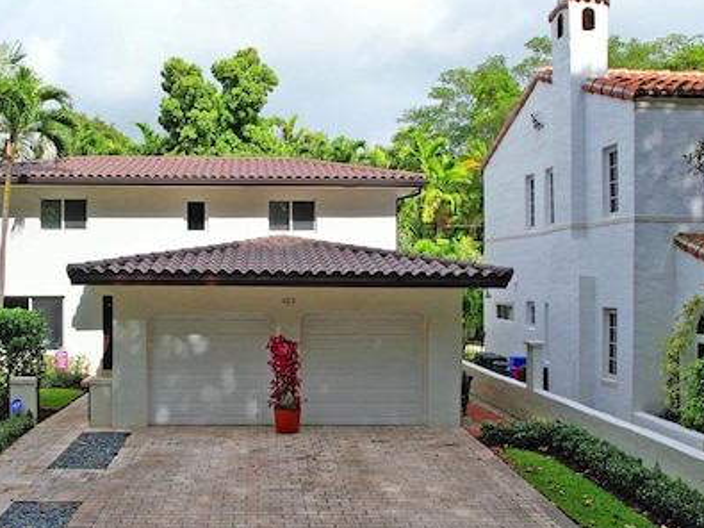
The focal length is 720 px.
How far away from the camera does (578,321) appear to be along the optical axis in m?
16.2

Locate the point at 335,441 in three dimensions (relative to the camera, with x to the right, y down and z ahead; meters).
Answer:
(-0.28, 2.98, 12.02)

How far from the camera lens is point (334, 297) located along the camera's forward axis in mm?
13307

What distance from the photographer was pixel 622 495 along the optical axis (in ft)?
30.8

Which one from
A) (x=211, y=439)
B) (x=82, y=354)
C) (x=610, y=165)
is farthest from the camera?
(x=82, y=354)

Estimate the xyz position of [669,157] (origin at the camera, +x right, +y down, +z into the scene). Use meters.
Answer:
(6.00, -2.01, 14.28)

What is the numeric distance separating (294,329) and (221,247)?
288cm

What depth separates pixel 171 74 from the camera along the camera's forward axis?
31076 mm

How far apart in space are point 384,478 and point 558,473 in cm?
262

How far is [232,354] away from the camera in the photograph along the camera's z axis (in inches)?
517

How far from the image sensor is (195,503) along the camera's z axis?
847 centimetres

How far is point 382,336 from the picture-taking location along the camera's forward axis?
13.5 m

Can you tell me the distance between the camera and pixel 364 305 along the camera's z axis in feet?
43.9

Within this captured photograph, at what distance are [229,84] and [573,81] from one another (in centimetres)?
1949

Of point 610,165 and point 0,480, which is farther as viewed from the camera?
point 610,165

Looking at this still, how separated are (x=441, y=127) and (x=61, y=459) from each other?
42.8m

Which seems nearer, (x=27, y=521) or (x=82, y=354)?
(x=27, y=521)

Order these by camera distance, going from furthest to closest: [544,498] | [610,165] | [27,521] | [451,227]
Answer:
[451,227] → [610,165] → [544,498] → [27,521]

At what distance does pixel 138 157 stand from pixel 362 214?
7.91 m

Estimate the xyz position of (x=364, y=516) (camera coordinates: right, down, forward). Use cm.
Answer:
(14, 288, 818)

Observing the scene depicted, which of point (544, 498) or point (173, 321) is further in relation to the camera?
point (173, 321)

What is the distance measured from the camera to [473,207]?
1587 inches

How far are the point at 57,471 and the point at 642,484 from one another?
7.72 m
